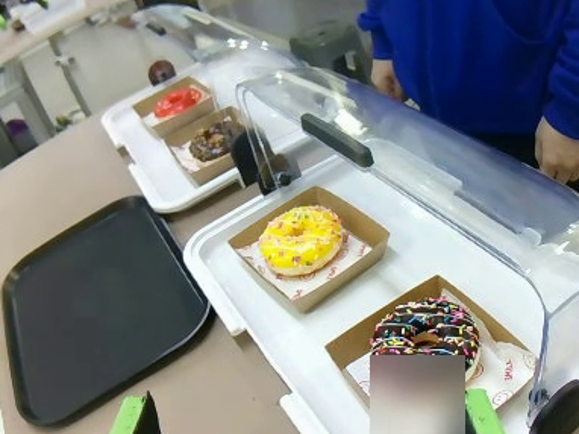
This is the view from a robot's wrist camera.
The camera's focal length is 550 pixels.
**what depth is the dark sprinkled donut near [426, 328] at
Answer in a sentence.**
Relative to the camera, the dark sprinkled donut near [426, 328] sits at a depth of 44.4 cm.

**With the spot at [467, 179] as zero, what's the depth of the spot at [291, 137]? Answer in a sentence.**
The camera's distance to the spot at [291, 137] is greater than its distance to the spot at [467, 179] by 30.6 cm.

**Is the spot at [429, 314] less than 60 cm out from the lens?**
Yes.

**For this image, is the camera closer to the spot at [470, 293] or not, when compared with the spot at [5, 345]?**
Yes.

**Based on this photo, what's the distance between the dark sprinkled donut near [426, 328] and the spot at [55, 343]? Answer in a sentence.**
The actual distance between the dark sprinkled donut near [426, 328] and the spot at [55, 343] is close to 45.3 cm.

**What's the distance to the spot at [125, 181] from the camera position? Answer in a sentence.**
The range from the camera to the spot at [125, 181] is 87.2 cm.

